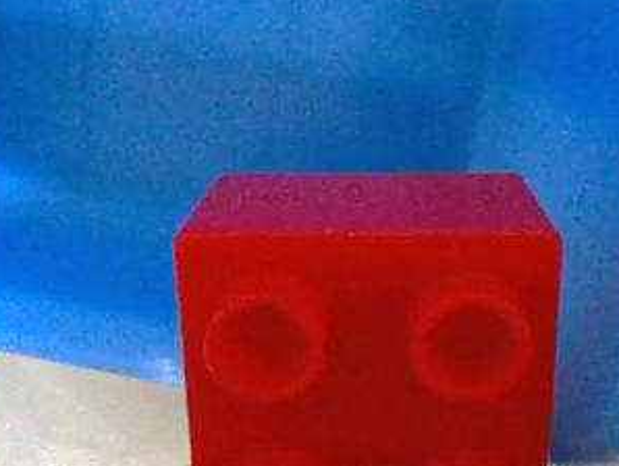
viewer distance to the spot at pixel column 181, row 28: 16.9 centimeters
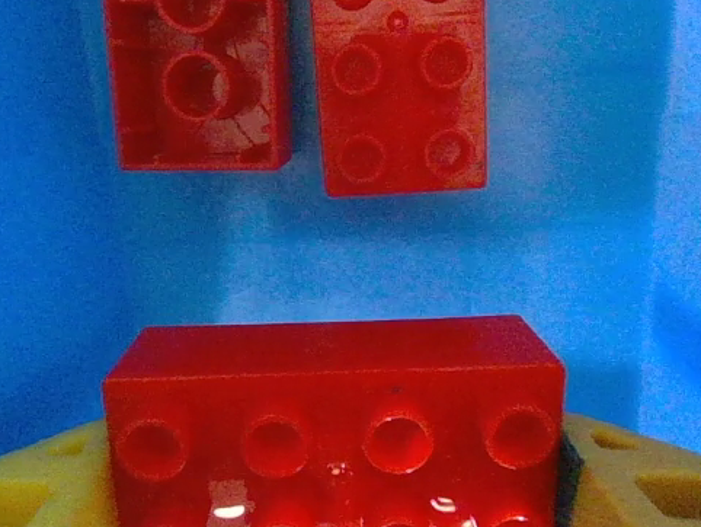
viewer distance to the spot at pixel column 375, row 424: 7.4 centimeters
